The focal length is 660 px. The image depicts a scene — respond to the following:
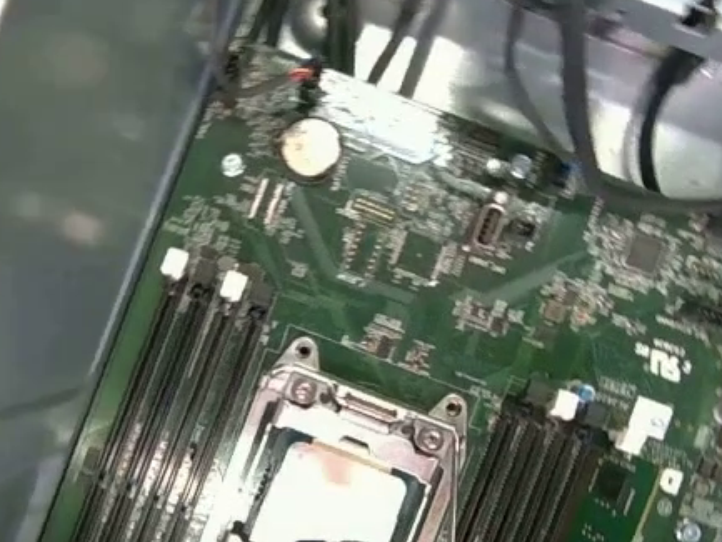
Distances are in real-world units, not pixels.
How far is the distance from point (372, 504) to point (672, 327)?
0.401 ft

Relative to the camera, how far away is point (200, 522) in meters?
0.219

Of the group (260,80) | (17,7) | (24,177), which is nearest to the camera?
(17,7)

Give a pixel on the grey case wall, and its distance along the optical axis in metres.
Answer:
(62, 159), 0.133 metres

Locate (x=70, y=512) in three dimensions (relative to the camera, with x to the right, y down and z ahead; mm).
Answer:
(-101, 84, 215)

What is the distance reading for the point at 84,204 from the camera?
0.158 metres

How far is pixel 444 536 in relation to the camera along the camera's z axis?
22.7cm

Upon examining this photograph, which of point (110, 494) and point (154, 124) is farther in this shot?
point (110, 494)

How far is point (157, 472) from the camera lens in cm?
21.9

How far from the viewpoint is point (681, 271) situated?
24.4 centimetres

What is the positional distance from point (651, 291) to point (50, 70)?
0.682 ft

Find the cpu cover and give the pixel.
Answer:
[349, 404]

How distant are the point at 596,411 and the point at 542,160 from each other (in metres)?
0.088

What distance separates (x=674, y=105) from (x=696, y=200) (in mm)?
45

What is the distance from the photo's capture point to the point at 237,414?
22.4cm

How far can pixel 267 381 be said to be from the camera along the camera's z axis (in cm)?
22.2

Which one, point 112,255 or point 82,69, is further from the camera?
point 112,255

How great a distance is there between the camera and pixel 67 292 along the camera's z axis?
0.553 ft

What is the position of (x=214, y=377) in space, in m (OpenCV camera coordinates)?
(-0.051, 0.037, 0.224)
